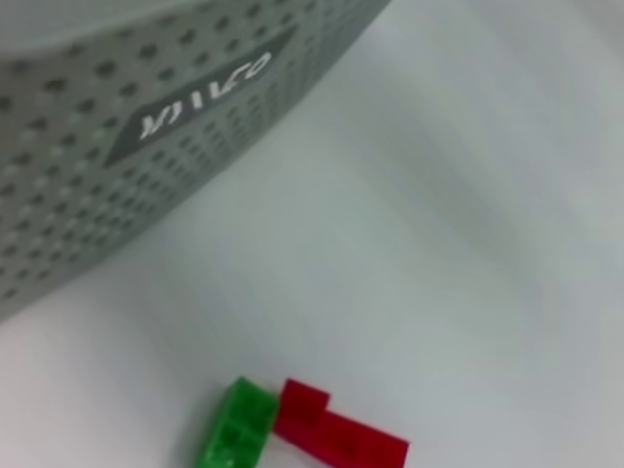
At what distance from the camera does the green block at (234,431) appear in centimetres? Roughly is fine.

26 cm

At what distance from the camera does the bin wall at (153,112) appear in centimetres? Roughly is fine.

18 cm

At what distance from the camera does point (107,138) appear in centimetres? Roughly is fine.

17 cm

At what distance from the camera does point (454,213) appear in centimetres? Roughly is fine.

39 cm

